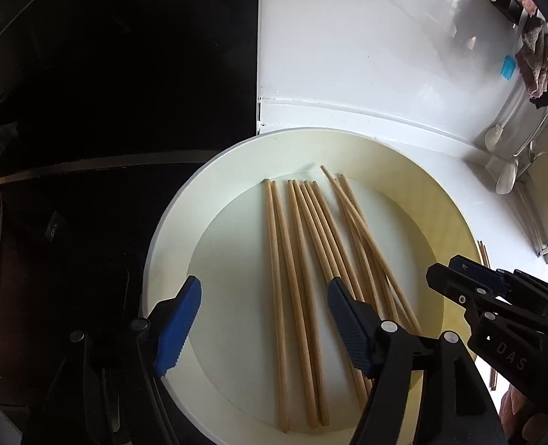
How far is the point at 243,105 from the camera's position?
22.3cm

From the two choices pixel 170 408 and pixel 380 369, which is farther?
pixel 170 408

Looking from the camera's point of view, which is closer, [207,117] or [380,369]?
[380,369]

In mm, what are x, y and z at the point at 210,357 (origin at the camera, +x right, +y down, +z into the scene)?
(-49, 107, 155)

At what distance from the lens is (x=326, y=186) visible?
0.792 ft

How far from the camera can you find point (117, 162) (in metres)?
0.27

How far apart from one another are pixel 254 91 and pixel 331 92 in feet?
0.46

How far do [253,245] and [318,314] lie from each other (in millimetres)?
83

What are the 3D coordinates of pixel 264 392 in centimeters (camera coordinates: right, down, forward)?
(-0.6, 13.3, 14.4)

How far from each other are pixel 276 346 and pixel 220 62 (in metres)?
0.26

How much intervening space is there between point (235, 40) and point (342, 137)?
14.0cm

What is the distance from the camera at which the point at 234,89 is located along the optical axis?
0.20 meters

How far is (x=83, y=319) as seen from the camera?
165 millimetres

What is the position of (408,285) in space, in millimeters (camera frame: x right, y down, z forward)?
(135, 62, 196)

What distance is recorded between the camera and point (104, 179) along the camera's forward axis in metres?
0.26

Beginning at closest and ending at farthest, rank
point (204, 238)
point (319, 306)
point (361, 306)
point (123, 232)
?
point (361, 306)
point (319, 306)
point (204, 238)
point (123, 232)

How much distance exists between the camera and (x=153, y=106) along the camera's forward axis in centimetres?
21.1

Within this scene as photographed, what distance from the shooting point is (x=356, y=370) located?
0.502ft

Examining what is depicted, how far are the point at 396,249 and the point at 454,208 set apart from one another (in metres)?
0.08

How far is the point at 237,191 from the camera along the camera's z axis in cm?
22.3

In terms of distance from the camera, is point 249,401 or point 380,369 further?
point 249,401

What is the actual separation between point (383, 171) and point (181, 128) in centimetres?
23.6

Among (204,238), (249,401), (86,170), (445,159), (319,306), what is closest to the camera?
(249,401)
